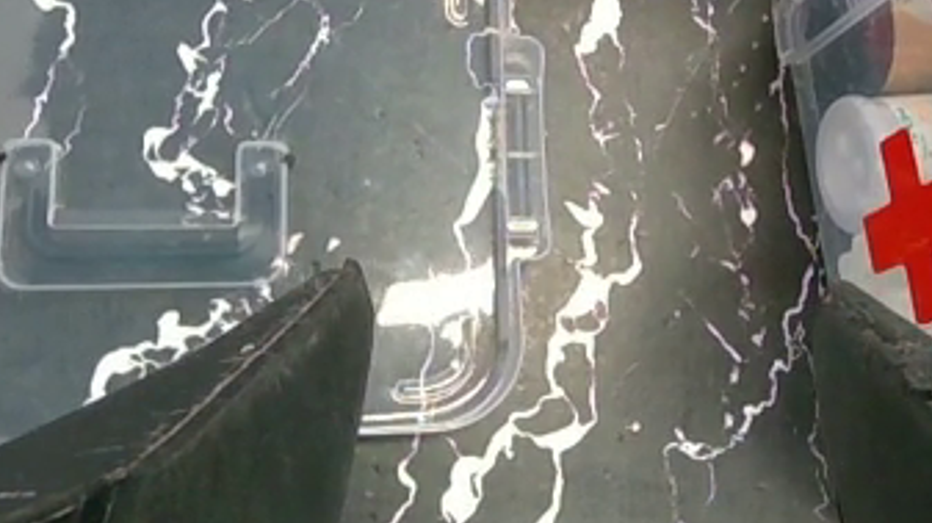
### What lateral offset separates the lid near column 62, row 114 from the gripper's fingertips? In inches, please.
left: 6.4 in

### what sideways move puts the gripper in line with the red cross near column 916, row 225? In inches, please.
right: 3.6 in

